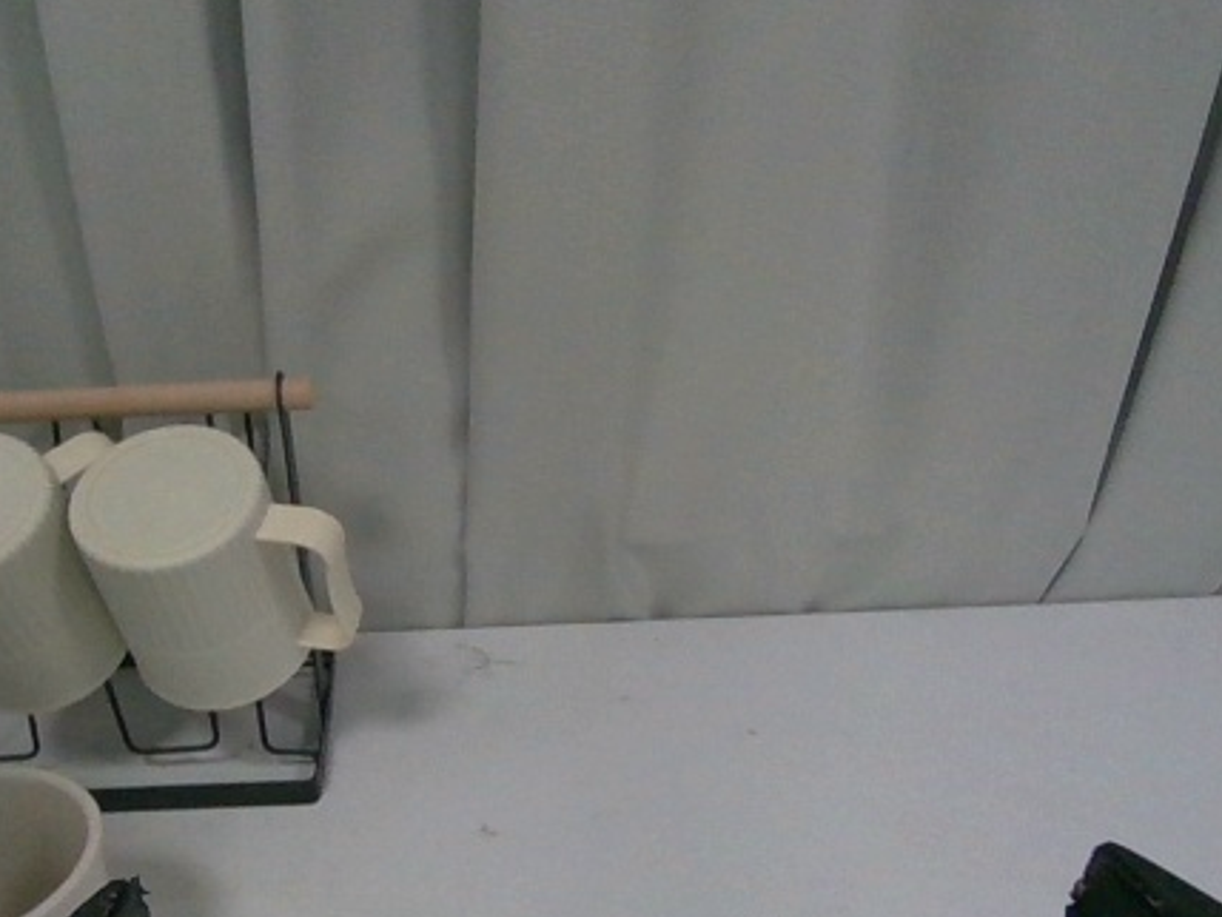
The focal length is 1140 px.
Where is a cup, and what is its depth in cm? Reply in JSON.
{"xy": [189, 545], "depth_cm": 41.3}
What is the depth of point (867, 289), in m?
0.518
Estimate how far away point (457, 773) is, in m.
0.532
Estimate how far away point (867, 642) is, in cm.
61.6
